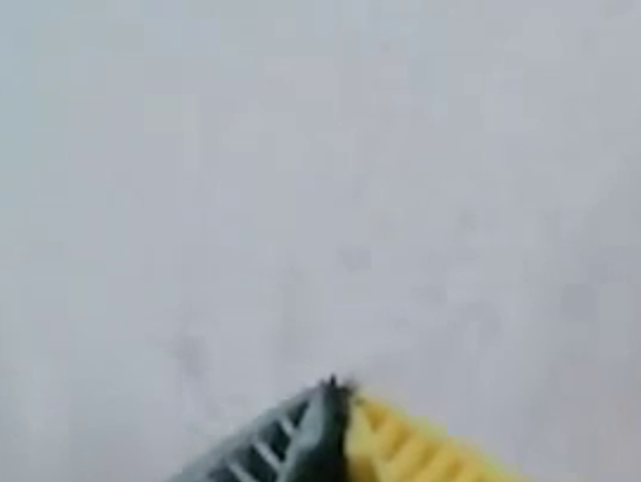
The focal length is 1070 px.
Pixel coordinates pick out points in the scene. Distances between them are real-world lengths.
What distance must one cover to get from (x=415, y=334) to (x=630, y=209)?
2.21 inches

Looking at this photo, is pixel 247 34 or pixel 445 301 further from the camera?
pixel 247 34

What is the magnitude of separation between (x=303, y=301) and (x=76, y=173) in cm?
7.7

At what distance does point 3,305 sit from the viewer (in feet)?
0.871

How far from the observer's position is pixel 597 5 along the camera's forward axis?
0.880 feet

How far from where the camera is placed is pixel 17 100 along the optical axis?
30.2 cm

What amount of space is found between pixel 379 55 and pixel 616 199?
0.077m

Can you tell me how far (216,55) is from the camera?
0.293m

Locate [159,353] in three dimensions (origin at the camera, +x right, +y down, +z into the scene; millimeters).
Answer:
(-36, 25, 247)

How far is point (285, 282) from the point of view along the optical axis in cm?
24.8

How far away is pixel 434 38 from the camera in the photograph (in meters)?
0.276

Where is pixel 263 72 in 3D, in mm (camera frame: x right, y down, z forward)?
(-15, -45, 285)

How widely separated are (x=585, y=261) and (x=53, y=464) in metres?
0.124

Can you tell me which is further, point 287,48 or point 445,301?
point 287,48

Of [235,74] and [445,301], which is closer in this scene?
[445,301]

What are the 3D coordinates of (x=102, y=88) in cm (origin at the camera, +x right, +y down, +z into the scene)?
(-5.9, -4.2, 29.7)

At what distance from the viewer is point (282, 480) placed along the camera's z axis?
0.357ft

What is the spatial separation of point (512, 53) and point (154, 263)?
0.103m

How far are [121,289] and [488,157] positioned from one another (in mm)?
93

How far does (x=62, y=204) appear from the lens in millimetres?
278

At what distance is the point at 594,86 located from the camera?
0.255 metres
